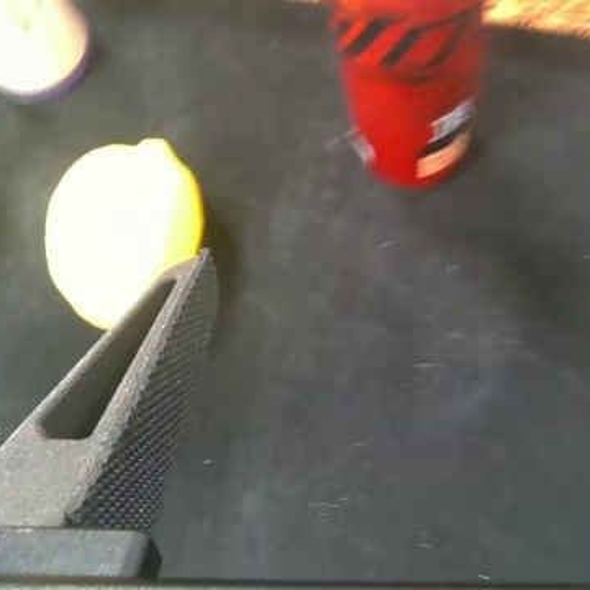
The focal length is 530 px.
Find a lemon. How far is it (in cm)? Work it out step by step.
Pixel: (123, 215)
Edges: (52, 279), (184, 166)
Span in the image = √((184 - 52)² + (279 - 166)²) = 174 px
Actual span ≈ 7.7 cm
Depth = focal length × actual span / span in the image = 530 × 7.7 / 174 = 23.5 cm
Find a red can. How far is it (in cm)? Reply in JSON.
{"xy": [412, 41], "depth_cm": 17.4}
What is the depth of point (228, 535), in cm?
24.4
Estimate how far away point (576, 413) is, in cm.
24.6
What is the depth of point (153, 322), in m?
0.104
